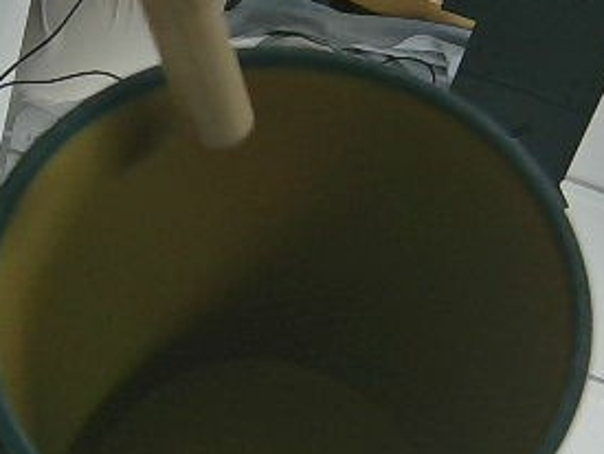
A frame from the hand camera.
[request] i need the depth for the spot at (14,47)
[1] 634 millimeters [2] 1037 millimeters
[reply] [2]
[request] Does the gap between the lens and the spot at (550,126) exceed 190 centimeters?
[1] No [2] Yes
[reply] [1]
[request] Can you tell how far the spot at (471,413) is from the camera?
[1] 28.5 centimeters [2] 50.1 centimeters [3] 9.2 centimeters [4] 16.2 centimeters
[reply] [4]
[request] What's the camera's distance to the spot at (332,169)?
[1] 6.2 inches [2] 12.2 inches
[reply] [1]
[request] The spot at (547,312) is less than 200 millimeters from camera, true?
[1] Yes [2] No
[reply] [1]
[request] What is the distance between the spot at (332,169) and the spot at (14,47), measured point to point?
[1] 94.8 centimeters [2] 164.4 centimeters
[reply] [1]
